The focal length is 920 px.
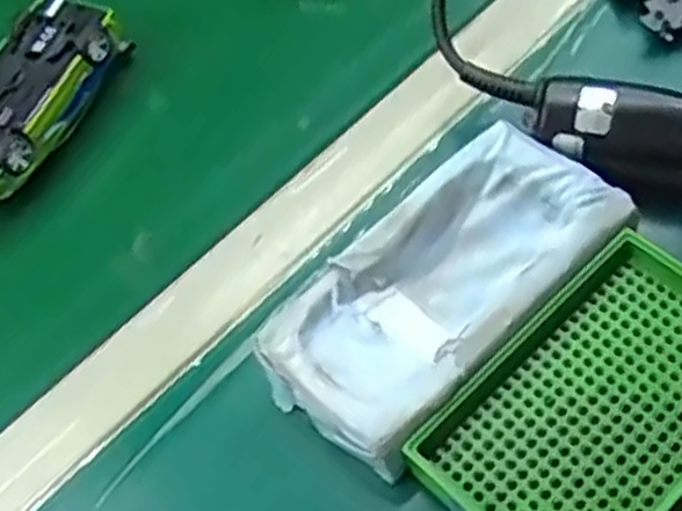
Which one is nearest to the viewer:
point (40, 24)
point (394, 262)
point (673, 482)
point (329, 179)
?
point (673, 482)

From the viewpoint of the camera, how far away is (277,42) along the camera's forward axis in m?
0.574

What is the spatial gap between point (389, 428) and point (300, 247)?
121 mm

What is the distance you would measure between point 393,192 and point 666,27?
0.549ft

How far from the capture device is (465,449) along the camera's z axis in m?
0.361

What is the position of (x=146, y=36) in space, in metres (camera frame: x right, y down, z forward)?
(-0.120, -0.137, 0.598)

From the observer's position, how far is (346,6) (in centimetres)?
56.6

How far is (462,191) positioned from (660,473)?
15.2 cm

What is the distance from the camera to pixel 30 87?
506 millimetres

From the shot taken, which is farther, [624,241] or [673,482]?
[624,241]

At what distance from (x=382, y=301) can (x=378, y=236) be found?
1.17 inches

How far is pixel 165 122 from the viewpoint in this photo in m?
0.593

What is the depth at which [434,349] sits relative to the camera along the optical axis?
1.244 ft

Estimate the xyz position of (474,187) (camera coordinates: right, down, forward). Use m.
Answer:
(0.061, -0.031, 0.417)

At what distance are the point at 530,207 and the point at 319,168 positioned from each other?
11.6 cm

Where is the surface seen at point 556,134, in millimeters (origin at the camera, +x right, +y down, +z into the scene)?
(99, -56, 420)

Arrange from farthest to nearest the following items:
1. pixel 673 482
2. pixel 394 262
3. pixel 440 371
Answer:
1. pixel 394 262
2. pixel 440 371
3. pixel 673 482

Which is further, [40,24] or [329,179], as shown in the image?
[40,24]

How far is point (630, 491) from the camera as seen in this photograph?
13.28 inches

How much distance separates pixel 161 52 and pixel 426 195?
252mm

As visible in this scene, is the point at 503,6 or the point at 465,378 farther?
the point at 503,6

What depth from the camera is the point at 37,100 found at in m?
0.503

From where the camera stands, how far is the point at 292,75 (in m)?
0.579
